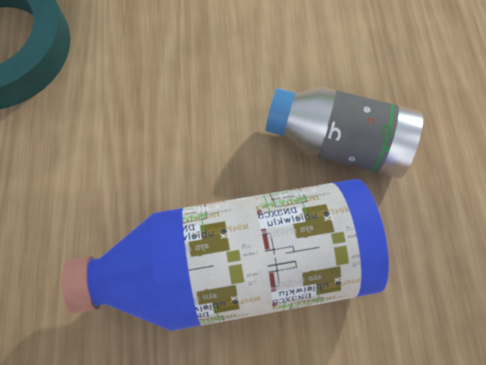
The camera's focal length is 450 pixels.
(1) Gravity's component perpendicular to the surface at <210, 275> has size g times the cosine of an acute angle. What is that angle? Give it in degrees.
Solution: About 21 deg
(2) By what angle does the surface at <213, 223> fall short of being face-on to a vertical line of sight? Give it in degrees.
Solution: About 24 deg
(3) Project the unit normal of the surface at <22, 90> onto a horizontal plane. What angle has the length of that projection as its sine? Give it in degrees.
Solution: About 90 deg
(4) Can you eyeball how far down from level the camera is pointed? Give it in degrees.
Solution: About 70 deg
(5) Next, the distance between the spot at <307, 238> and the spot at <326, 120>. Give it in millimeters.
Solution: About 85 millimeters
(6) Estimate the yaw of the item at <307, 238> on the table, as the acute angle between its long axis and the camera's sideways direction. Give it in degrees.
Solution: About 10 deg
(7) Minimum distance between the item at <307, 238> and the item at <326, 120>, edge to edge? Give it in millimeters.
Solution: About 19 millimeters
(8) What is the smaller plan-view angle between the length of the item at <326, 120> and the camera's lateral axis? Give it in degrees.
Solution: About 16 deg
